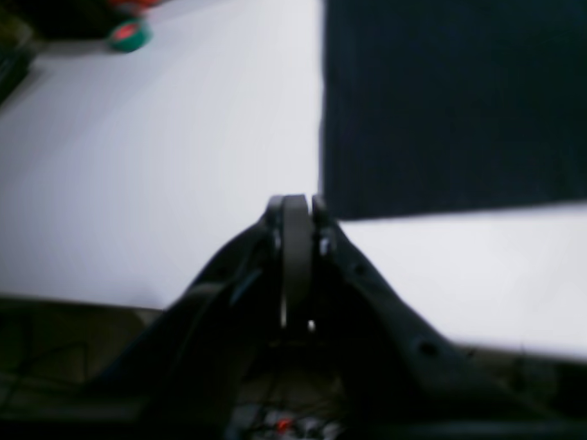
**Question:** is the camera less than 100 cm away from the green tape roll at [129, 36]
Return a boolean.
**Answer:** True

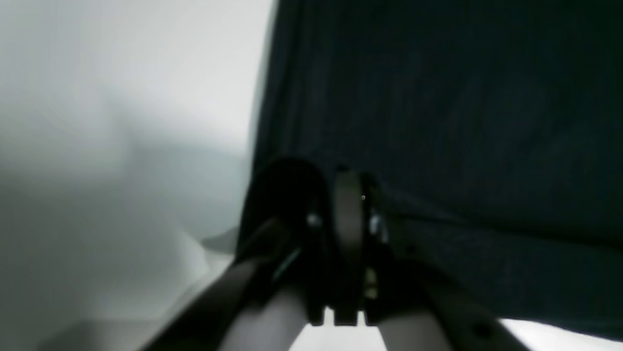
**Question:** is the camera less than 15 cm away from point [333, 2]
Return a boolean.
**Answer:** False

